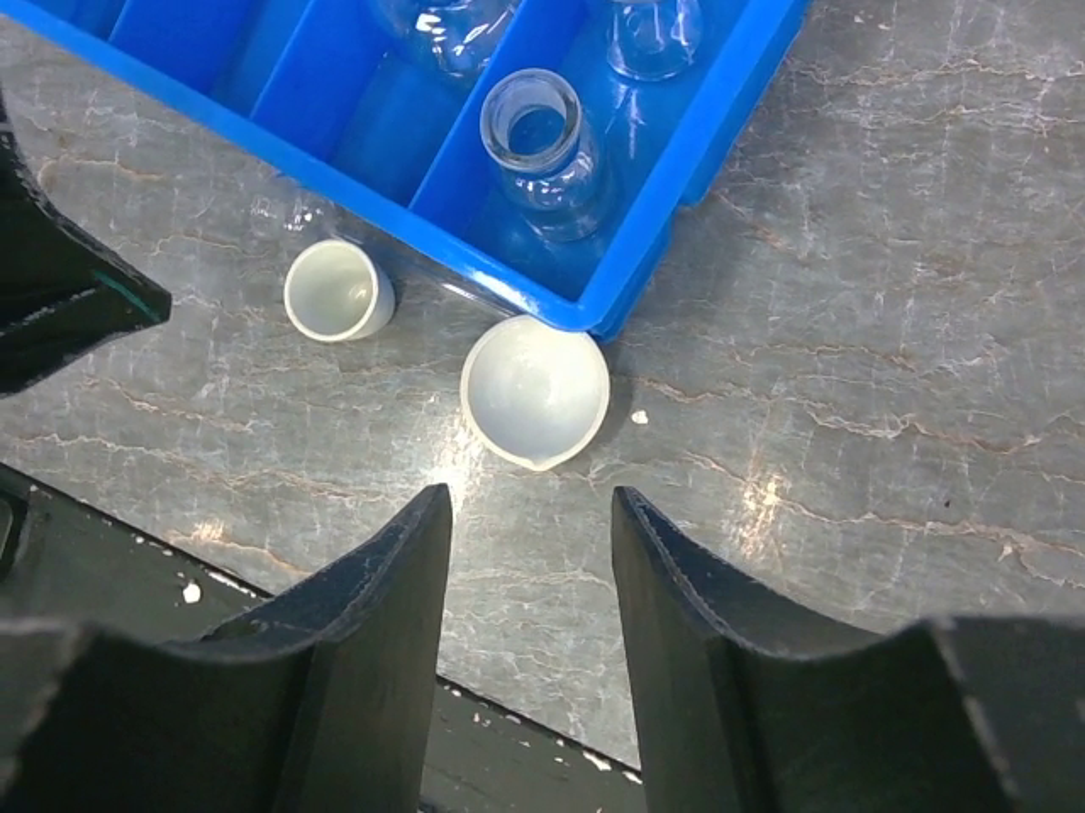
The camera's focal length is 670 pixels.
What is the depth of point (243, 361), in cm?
34.2
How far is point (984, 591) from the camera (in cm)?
26.8
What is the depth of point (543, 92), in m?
0.22
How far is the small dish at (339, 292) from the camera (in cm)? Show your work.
Real size ≈ 4.8 cm
Edges: (297, 257), (372, 332)
Size in the image = √((372 - 297)² + (332 - 257)²) = 106 px
Depth = focal length · real size / size in the image = 670 · 4.8 / 106 = 30.3 cm
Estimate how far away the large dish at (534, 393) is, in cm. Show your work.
Real size ≈ 6.6 cm
Edges: (461, 372), (605, 416)
Size in the image = √((605 - 461)² + (416 - 372)²) = 151 px
Depth = focal length · real size / size in the image = 670 · 6.6 / 151 = 29.3 cm
